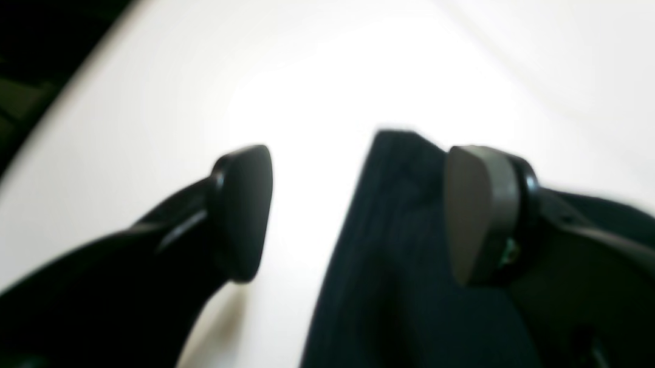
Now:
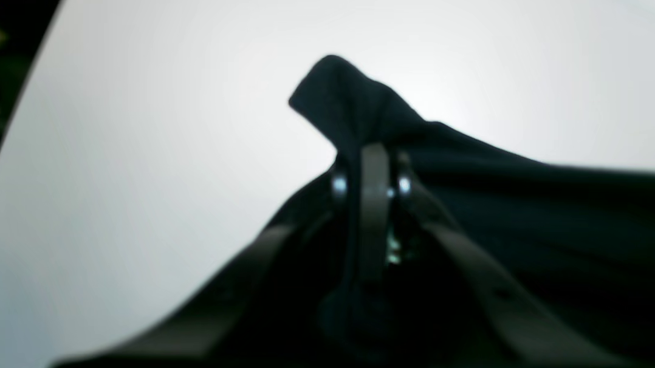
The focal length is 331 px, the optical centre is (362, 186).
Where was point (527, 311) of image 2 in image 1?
on the gripper
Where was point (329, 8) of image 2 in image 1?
[335, 101]
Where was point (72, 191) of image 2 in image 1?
[47, 254]
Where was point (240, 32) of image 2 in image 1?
[249, 111]
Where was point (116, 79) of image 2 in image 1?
[115, 139]
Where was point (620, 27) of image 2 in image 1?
[578, 150]
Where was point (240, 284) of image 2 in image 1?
on the gripper
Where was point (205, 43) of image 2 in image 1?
[213, 116]
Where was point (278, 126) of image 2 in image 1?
[279, 205]
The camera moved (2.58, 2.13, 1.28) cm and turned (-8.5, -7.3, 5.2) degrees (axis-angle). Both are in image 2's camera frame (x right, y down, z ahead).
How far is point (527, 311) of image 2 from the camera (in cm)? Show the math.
Match in image 1: it moves with the camera, so can't triangulate
Estimated depth ≈ 6.0 cm
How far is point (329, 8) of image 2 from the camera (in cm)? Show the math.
Match in image 1: (335, 101)
Lens distortion: small
With the camera's turn undone = (335, 101) rotated by (8.5, 7.3, -5.2) degrees = (367, 48)
Disparity in y = 48 - 8 = 40 px
Pixels from centre = 48 - 186 = -138 px
Depth = (focal length * move down - pixels from centre * move ahead) / disparity = (331 * 2.13 - (-138) * 1.28) / 40 = (705.03 - (-176.64)) / 40 = 881.67 / 40 = 22.0 cm
